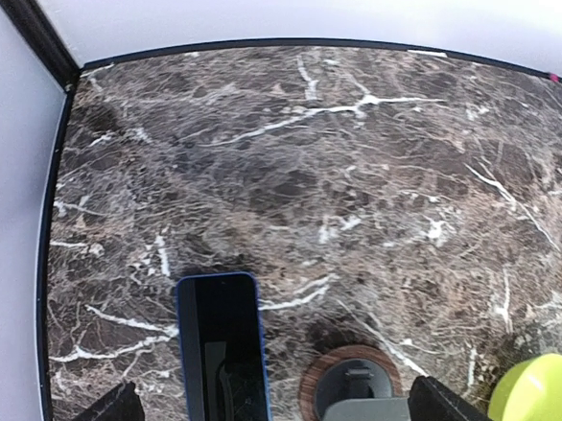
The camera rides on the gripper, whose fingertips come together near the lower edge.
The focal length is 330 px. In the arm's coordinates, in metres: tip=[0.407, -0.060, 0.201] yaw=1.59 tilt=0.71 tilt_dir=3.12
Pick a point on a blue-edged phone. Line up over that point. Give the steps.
Blue-edged phone: pixel (222, 333)
Where the gripper would land: (268, 353)
Error right in the picture ~ -0.039 m
Error up in the picture ~ 0.018 m
Picture right, in the arm's axes = (cos(yaw), sin(yaw)) = (cos(1.59), sin(1.59)) = (-0.019, 1.000)
Picture up, in the arm's axes = (-sin(yaw), cos(yaw)) = (-1.000, -0.019)
Move = error right * picture right + error up * picture up = -0.039 * (-0.019, 1.000) + 0.018 * (-1.000, -0.019) = (-0.017, -0.039) m
New position = tip + move = (0.407, -0.060) + (-0.017, -0.039) = (0.390, -0.099) m
Distance to move = sqrt((-0.017)**2 + (-0.039)**2) = 0.043 m
Lined up to begin with (within 0.02 m)? 0.043 >= 0.02, so no
